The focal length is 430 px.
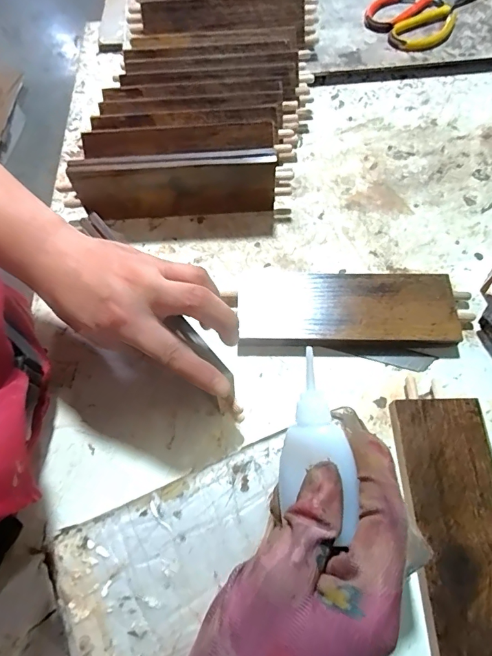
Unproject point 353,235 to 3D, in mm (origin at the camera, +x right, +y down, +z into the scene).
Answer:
(106, -90, 418)

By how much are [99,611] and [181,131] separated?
1.269ft

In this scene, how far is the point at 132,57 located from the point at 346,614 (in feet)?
1.74

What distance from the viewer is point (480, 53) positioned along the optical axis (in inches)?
20.42

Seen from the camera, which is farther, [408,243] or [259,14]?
[259,14]

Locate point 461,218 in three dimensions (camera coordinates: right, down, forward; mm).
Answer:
(215, -108, 424)

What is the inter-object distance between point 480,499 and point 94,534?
254 millimetres

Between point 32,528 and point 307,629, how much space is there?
0.749ft

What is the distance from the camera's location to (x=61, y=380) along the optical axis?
0.35 metres

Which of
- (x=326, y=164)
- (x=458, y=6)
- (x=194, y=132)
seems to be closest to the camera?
(x=194, y=132)

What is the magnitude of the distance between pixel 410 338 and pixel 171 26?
1.418 feet

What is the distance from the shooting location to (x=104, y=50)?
1.822ft

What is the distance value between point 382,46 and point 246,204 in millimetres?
298

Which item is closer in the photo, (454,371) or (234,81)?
(454,371)

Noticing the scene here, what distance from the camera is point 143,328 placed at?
0.27m

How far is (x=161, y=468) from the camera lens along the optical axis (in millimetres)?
320

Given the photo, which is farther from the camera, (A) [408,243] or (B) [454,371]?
(A) [408,243]

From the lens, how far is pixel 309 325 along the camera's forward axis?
0.36 meters

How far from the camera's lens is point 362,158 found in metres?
0.46

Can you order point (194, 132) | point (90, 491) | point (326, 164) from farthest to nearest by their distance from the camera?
point (326, 164) → point (194, 132) → point (90, 491)

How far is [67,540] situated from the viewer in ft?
0.81

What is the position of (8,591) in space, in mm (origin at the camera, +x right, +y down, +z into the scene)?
(-158, 176, 284)

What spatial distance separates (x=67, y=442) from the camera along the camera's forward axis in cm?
33.3
